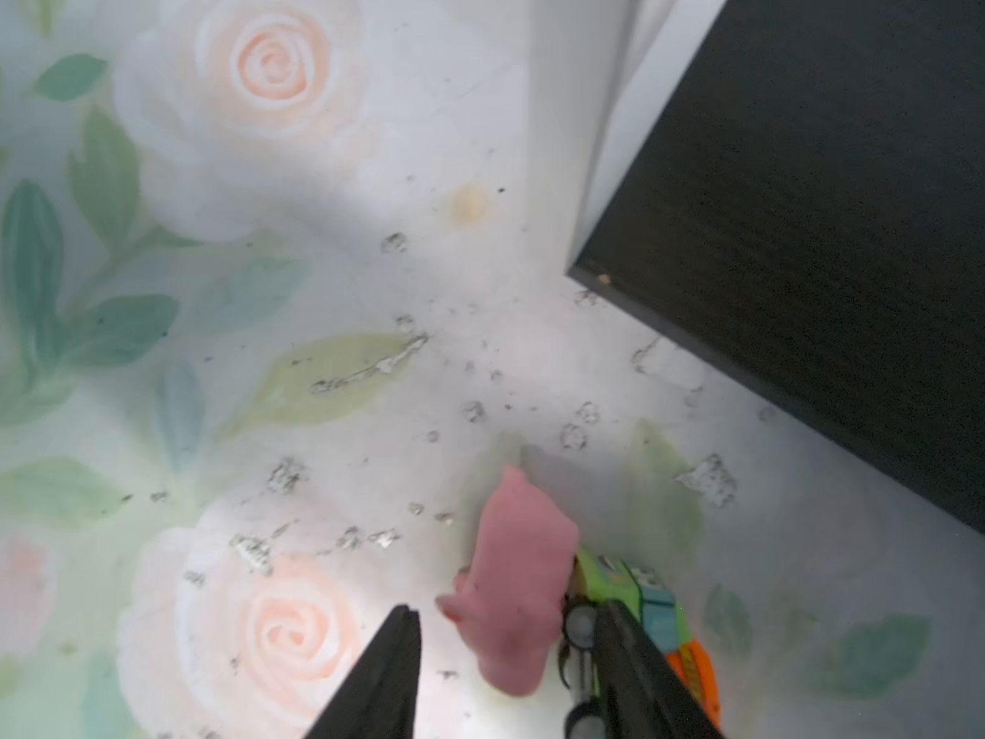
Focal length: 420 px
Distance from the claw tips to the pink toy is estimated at 0.3 inches.
